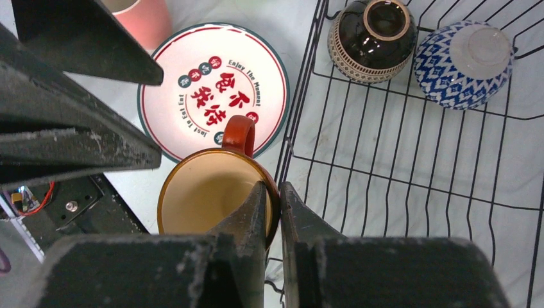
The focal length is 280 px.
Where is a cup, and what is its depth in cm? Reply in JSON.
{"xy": [212, 192], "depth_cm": 15.6}
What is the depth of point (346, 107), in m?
0.387
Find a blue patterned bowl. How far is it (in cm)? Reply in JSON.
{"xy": [462, 61], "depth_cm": 32.3}
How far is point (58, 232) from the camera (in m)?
0.369
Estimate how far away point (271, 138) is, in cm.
35.3
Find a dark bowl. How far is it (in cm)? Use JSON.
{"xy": [372, 29], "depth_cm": 31.5}
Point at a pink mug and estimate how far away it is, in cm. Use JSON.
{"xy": [144, 19], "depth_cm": 34.0}
